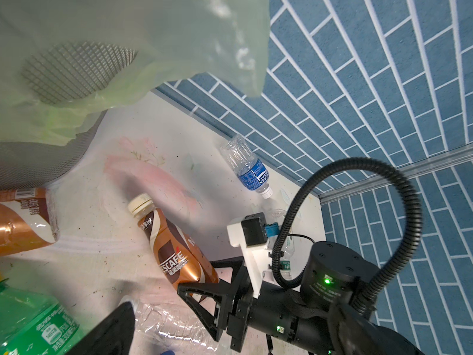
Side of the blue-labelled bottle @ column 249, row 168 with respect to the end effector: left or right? Right
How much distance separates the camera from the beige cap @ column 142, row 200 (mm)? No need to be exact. 288 millimeters
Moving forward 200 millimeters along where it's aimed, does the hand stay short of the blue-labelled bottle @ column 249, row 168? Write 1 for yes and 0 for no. 1
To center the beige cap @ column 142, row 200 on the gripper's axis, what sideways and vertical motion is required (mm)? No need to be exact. Left by 124 millimeters, then down by 49 millimeters
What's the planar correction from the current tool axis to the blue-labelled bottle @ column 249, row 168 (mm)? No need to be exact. Right by 48 millimeters, then down by 72 millimeters
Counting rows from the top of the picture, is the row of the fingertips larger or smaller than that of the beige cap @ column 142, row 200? Larger
